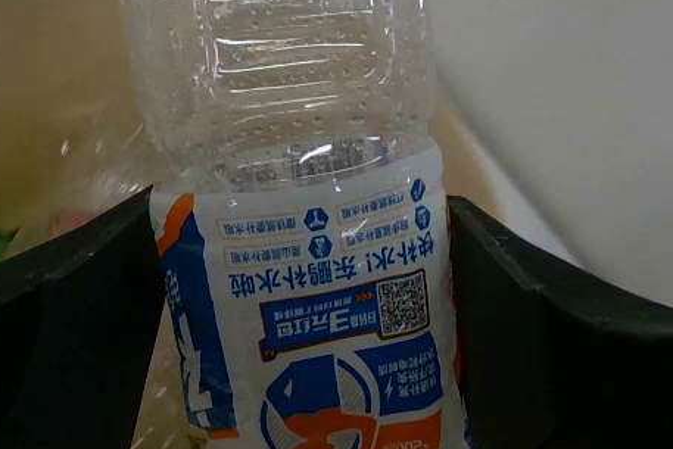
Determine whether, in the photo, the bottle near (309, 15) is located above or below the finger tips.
above
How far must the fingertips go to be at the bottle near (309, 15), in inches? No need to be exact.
2
